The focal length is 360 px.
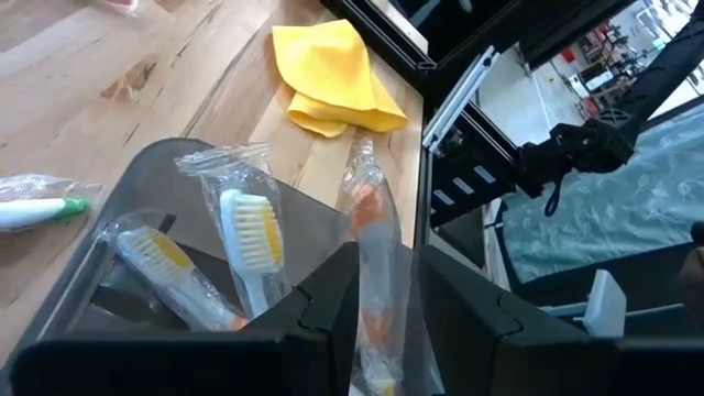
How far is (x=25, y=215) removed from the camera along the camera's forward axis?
0.16 m

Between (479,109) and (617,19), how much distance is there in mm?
5859

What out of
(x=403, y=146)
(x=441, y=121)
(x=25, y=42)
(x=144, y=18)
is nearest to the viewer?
(x=25, y=42)

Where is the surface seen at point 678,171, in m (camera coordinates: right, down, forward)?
(1.554, -0.143, 1.689)

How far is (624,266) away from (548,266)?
1.207 ft

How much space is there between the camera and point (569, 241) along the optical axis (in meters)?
1.97

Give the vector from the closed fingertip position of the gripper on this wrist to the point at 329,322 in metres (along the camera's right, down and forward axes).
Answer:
(-0.014, 0.002, -0.049)

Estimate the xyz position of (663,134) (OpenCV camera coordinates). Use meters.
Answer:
(1.587, -0.339, 1.805)

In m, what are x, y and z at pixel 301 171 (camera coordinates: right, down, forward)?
(-0.044, -0.025, 0.299)

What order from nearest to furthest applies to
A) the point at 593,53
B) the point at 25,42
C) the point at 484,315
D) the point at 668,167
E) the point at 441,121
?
the point at 484,315, the point at 25,42, the point at 441,121, the point at 668,167, the point at 593,53

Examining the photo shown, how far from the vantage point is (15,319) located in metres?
0.15

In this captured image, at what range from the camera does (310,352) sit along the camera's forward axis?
1.78 inches

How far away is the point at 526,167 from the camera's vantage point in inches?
23.78

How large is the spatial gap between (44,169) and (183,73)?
11.9 cm

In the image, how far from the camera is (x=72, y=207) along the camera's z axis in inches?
6.92

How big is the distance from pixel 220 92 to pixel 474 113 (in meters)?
0.42

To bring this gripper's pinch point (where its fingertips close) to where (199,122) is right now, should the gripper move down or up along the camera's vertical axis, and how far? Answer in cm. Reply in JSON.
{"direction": "up", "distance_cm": 7.5}

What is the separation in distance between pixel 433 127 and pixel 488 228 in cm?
217.3

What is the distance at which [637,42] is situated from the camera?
4435 millimetres

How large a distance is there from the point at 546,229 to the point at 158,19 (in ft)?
7.44

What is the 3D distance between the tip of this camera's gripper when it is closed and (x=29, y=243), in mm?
169

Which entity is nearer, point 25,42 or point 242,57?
point 25,42

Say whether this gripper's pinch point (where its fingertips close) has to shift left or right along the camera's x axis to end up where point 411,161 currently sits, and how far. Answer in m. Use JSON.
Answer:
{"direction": "right", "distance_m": 0.058}

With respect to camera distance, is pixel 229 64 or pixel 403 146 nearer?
pixel 229 64

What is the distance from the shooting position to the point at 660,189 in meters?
1.72

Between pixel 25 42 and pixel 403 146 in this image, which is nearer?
pixel 25 42

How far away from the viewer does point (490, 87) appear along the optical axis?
3.81 meters
